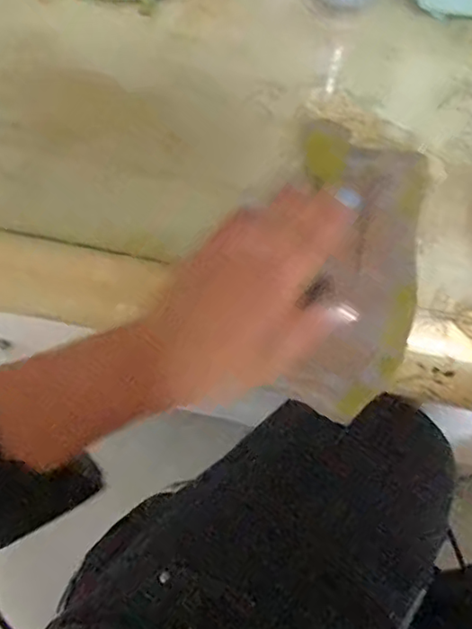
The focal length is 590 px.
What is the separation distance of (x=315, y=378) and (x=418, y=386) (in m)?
0.072

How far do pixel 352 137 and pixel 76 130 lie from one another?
0.209m

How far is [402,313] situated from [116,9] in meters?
0.344

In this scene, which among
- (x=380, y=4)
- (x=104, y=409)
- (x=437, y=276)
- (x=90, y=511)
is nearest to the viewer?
(x=104, y=409)

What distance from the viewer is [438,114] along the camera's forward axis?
0.442m

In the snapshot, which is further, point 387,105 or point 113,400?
point 387,105

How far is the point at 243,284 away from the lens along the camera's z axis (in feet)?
1.072

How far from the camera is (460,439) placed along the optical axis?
0.691 meters

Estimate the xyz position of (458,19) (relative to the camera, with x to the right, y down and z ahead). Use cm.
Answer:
(17.9, -23.8, 47.7)

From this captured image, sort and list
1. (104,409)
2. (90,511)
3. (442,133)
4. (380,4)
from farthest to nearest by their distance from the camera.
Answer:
(90,511)
(380,4)
(442,133)
(104,409)

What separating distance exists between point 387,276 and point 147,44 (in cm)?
28.0

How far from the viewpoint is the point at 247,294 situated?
0.326 meters

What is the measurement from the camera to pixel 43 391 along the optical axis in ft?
0.991

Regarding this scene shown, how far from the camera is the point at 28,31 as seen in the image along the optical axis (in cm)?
47.6

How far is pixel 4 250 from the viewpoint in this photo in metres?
0.428

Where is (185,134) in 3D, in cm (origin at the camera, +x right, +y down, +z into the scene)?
(-4.0, -14.0, 45.9)

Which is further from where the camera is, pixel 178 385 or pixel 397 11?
pixel 397 11

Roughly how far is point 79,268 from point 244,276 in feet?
0.540

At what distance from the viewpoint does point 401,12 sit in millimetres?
479

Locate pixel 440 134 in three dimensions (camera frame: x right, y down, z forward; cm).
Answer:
(14.9, -13.1, 43.3)

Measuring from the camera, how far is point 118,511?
2.391ft

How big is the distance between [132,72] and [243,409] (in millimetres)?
448
